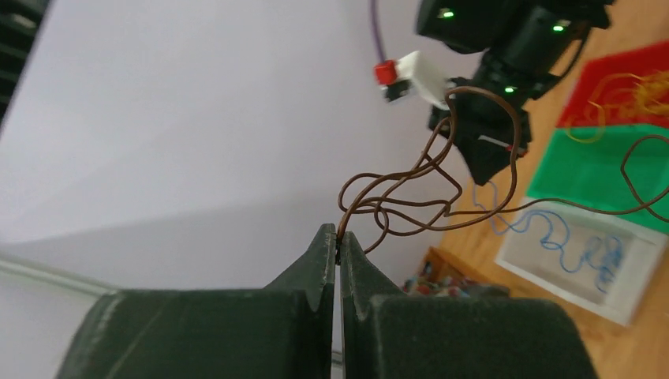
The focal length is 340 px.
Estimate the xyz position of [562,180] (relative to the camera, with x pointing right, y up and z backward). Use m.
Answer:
(0.366, 0.021, -0.556)

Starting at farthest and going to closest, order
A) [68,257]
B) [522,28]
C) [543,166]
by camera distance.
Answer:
[68,257], [543,166], [522,28]

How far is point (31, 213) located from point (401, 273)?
2.593 feet

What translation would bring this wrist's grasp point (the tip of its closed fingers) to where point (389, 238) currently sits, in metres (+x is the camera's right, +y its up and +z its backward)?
(0.119, -0.091, -0.680)

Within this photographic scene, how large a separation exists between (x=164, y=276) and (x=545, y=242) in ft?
2.46

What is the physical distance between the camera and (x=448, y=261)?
72.1cm

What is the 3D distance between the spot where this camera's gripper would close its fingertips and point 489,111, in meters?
0.24

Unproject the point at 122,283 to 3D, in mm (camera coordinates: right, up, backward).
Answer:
(-460, -190, -713)

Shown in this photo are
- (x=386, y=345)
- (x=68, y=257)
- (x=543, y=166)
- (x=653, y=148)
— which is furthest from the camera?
(x=68, y=257)

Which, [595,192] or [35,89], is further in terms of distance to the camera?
[35,89]

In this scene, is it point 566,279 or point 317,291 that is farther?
point 566,279

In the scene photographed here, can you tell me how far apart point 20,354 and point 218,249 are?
1.387 feet

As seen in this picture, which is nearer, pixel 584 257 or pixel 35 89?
pixel 584 257

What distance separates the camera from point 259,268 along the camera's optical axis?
772 millimetres

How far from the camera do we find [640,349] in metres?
0.40

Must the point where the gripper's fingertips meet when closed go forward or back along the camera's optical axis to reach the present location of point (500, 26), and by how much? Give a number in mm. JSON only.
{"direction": "forward", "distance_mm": 108}

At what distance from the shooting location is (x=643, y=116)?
0.47 m

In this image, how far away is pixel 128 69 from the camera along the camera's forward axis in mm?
650

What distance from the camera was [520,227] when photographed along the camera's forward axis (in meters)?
0.55

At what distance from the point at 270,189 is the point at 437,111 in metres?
0.49

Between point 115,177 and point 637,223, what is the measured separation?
2.815 ft

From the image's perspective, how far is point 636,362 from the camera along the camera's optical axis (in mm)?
404

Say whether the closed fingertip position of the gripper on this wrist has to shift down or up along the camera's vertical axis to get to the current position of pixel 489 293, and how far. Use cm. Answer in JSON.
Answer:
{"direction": "down", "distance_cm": 14.3}

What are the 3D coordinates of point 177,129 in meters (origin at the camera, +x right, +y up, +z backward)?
(-0.330, 0.128, -0.688)

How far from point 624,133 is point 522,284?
281mm

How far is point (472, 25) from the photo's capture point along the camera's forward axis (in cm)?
25.8

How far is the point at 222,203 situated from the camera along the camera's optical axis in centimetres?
73.2
